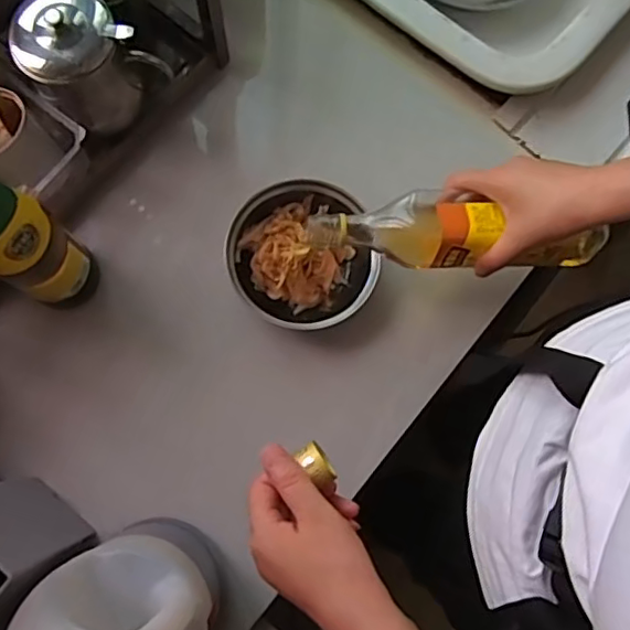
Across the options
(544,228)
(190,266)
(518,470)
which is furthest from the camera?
(190,266)

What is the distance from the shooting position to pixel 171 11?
0.66 meters

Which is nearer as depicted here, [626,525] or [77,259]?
[626,525]

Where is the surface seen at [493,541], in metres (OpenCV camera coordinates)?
(0.110, 0.140, 0.393)

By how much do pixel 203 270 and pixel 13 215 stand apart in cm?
24.7

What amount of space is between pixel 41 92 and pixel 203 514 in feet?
1.43

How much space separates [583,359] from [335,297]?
0.28 meters

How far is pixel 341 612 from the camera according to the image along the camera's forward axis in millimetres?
348

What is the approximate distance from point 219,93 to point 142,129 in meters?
0.10

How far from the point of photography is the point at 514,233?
505 mm

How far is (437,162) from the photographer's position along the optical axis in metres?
0.70

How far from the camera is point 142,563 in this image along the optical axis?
0.41m

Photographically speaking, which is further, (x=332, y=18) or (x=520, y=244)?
(x=332, y=18)

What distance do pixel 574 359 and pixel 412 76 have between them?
42.3 centimetres

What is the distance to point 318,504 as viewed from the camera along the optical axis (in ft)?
1.25

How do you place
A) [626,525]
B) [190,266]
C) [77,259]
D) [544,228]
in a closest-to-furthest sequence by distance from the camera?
[626,525] → [544,228] → [77,259] → [190,266]

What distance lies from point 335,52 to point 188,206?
0.24 m

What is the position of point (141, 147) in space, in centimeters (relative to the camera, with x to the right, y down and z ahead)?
(-18.2, -17.6, 64.7)

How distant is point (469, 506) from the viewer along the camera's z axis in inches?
16.72

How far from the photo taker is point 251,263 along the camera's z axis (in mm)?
603

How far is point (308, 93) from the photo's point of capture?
0.70 meters

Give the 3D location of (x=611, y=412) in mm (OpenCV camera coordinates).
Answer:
(145, 47, 311)

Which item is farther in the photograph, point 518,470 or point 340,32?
point 340,32
